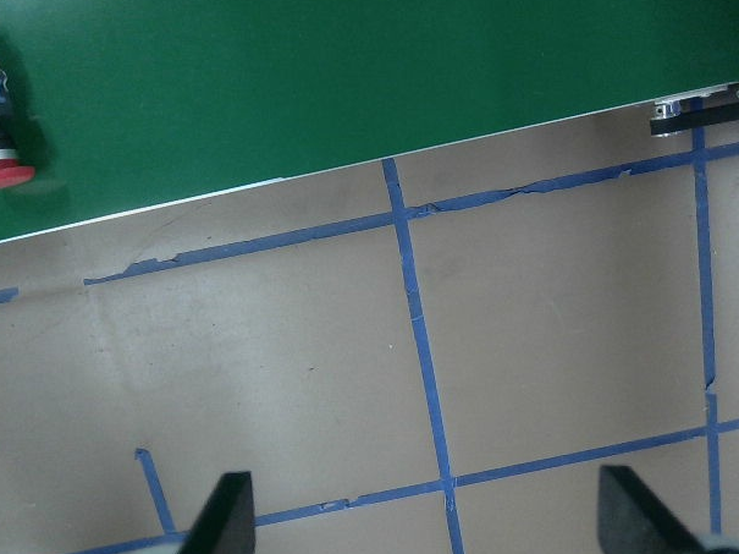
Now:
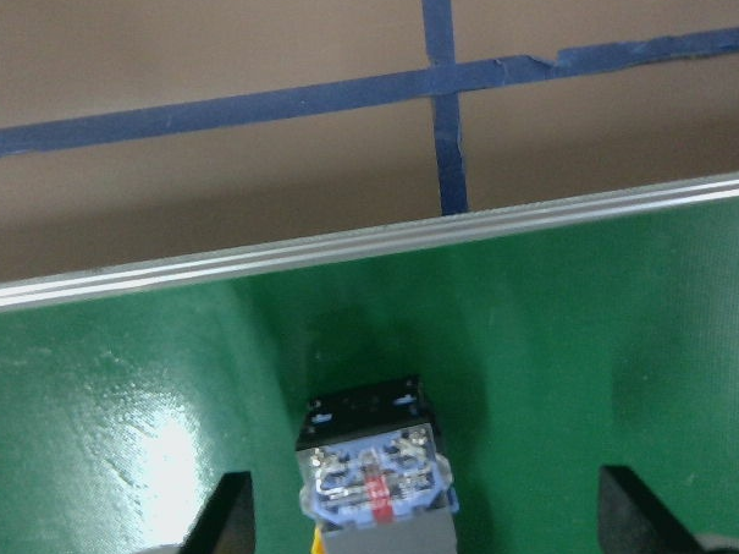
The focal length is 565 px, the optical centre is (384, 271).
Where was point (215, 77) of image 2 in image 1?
out of view
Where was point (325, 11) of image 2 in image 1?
out of view
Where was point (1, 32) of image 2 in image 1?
out of view
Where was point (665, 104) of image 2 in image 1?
out of view
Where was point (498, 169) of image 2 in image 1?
out of view
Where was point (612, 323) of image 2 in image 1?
out of view
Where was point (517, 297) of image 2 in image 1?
out of view
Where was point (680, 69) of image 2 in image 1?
out of view
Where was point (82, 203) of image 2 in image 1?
out of view
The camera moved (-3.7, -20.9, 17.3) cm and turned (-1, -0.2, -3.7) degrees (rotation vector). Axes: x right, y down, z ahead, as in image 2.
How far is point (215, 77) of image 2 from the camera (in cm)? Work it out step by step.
Same point in image 1: out of view, so can't triangulate
Estimated depth: about 20.0 cm
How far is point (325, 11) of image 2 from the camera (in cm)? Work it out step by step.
Same point in image 1: out of view, so can't triangulate
Estimated depth: about 19.6 cm
